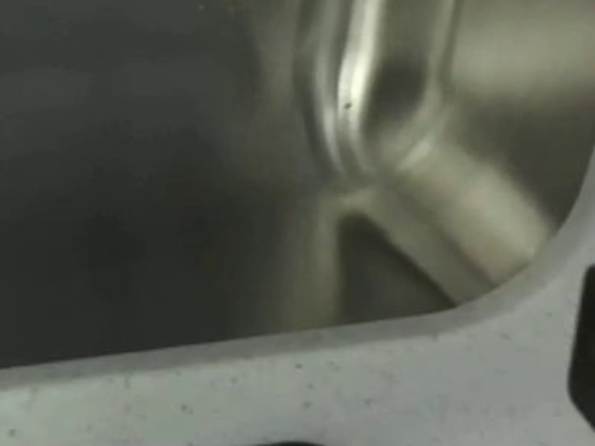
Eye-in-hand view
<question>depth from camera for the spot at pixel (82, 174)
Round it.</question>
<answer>Approx. 43 cm</answer>
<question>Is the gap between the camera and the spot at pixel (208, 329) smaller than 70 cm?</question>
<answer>Yes</answer>
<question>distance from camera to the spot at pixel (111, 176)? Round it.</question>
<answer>Approx. 44 cm</answer>
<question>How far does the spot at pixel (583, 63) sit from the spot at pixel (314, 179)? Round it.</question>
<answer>Approx. 13 cm</answer>
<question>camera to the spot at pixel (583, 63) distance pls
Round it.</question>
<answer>Approx. 36 cm</answer>
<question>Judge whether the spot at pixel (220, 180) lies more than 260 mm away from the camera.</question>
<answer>Yes</answer>
